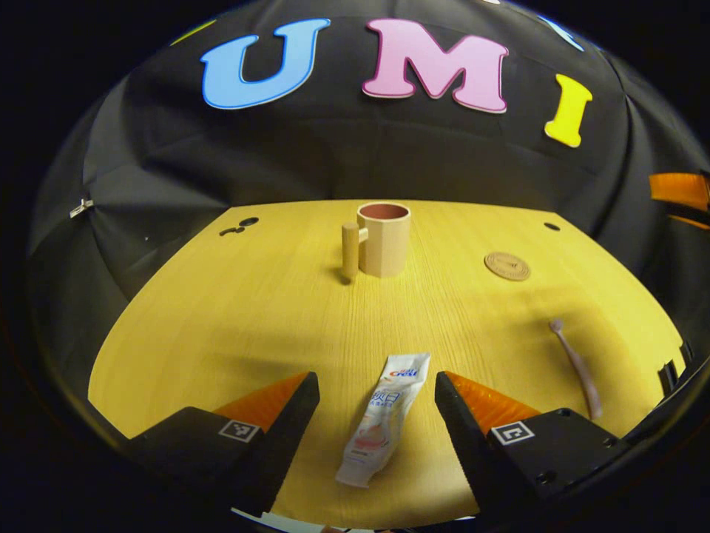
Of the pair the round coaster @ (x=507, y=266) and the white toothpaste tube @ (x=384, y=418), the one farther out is the round coaster.
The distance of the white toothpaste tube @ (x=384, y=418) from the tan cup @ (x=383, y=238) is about 23.8 cm.
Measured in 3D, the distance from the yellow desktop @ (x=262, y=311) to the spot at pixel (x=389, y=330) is 16.1 cm.
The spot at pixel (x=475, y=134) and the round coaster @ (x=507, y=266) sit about 37.2 cm from each other.
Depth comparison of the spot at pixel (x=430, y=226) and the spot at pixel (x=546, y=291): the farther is the spot at pixel (x=430, y=226).
